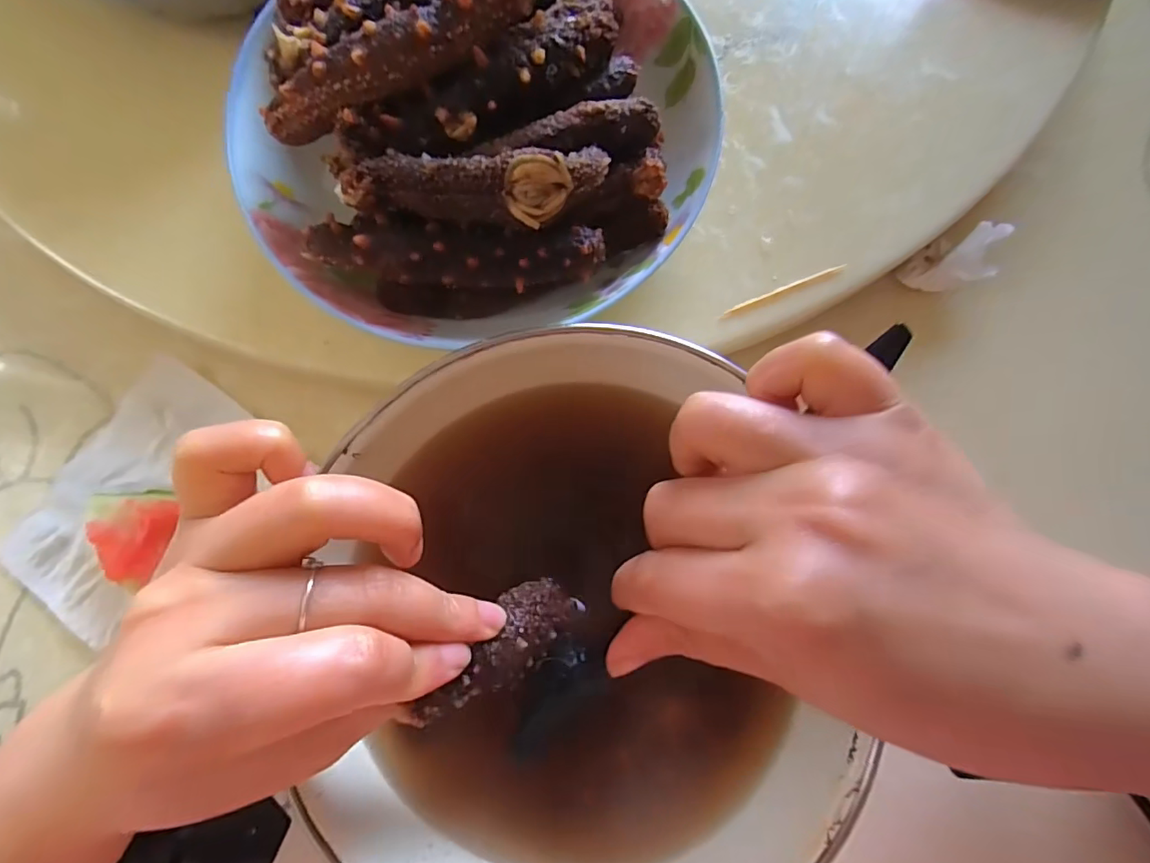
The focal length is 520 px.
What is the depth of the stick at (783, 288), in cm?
23.5
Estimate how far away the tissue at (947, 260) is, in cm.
25.9
